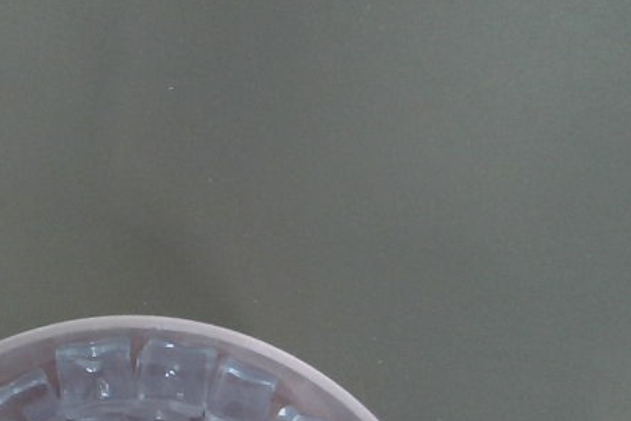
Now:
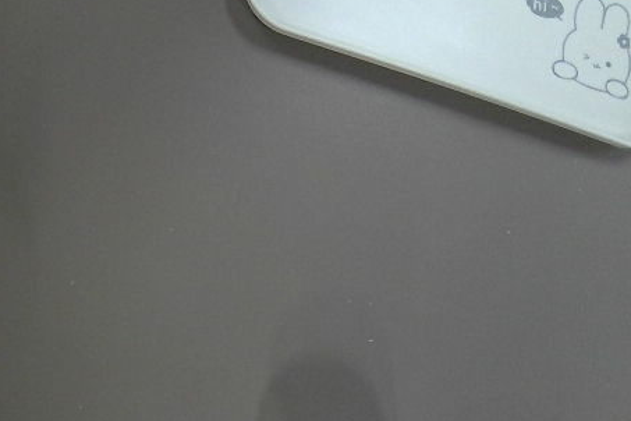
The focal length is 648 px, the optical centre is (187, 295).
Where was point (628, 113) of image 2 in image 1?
out of view
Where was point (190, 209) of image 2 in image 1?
out of view
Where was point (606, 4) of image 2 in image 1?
out of view
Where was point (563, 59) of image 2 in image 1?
out of view
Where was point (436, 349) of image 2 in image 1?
out of view
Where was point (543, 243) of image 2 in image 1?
out of view
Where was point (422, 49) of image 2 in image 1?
out of view
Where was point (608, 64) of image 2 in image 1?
out of view
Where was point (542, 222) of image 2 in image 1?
out of view
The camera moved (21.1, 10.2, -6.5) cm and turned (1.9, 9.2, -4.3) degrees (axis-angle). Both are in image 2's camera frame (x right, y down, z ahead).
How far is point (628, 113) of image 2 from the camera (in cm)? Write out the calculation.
Match in image 1: out of view, so can't triangulate
Estimated depth: about 43.4 cm
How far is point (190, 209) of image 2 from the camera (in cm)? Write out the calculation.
Match in image 1: out of view, so can't triangulate
Estimated depth: about 38.3 cm
